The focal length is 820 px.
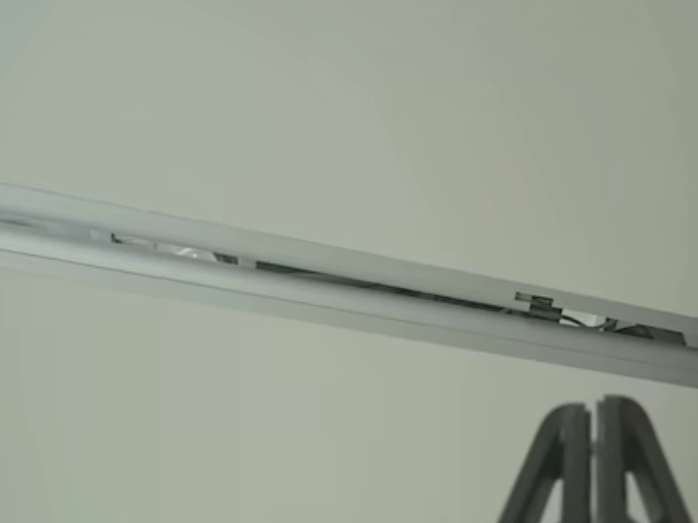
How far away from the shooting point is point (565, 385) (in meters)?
0.727

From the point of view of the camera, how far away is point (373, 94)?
69.2 centimetres

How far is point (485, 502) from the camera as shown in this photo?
0.787 meters

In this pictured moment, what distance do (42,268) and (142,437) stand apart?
176 mm

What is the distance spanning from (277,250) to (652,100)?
13.50 inches

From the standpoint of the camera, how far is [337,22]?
26.84 inches

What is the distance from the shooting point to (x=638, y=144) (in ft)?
2.131

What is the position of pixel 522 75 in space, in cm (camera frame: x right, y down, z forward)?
(13.5, -14.7, 65.7)

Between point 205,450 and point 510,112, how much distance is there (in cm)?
43.7

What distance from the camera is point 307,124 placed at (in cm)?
71.5

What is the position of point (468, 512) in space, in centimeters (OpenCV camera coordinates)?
(11.2, 24.8, 79.5)

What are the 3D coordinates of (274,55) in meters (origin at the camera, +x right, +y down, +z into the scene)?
(-0.053, -0.158, 0.703)

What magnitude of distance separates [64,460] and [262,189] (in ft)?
1.152

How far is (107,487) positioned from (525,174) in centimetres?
51.8

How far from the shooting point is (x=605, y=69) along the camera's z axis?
0.637m

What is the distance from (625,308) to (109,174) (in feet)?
1.472

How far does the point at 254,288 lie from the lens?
775mm

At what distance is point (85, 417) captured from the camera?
0.858 metres
